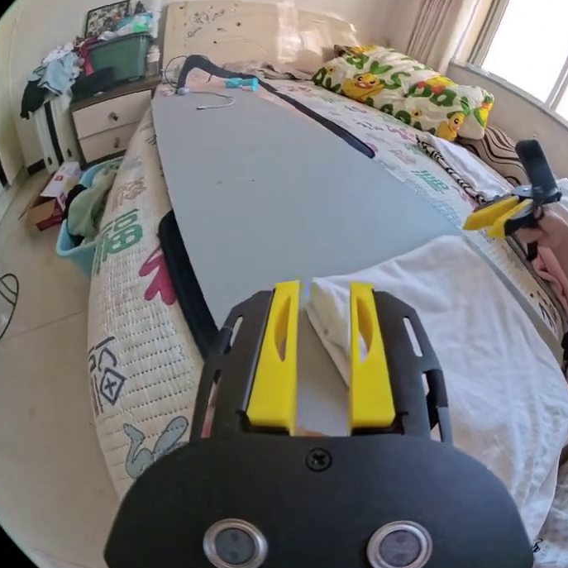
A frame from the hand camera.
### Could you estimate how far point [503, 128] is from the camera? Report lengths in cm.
95.6 centimeters

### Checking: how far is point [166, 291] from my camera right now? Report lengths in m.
0.261 meters

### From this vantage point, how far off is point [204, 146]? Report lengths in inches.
18.7 inches

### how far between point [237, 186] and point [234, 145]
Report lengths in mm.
190 millimeters

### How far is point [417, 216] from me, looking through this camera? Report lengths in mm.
400 millimeters

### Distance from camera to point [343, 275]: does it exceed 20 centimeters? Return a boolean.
true

